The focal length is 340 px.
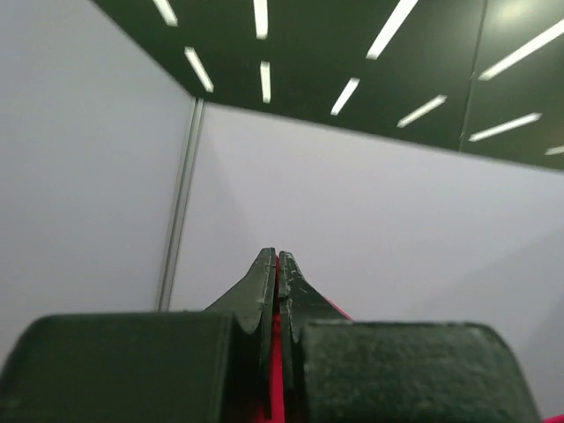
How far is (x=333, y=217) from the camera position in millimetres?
892

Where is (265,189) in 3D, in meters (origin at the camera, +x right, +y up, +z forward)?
(-0.046, 0.066, 0.891)

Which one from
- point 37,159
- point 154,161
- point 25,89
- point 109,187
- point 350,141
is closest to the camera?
point 25,89

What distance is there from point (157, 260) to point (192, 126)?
347 millimetres

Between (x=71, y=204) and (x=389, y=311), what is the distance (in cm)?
76.1

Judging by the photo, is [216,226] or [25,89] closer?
[25,89]

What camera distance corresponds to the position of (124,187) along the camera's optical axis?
0.638 meters

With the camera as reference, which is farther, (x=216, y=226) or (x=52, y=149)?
(x=216, y=226)

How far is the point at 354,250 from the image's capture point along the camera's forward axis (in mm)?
894

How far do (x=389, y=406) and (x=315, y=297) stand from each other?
65 mm

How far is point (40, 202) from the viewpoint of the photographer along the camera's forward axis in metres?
0.440

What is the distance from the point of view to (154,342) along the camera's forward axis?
3.2 cm

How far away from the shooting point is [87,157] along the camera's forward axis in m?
0.519

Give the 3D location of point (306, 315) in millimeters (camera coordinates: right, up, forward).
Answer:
(5, -23, 79)

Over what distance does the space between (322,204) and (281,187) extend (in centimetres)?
11.6

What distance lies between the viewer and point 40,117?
421mm

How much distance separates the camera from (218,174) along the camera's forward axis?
890mm

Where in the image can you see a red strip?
(276,388)
